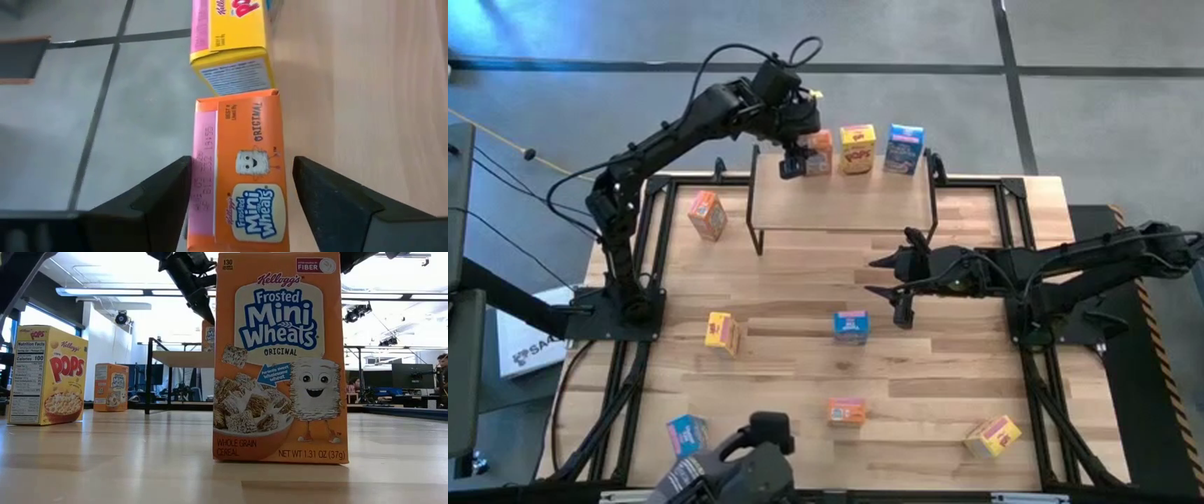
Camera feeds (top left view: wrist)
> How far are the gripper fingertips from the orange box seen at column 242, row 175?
about 0.020 meters
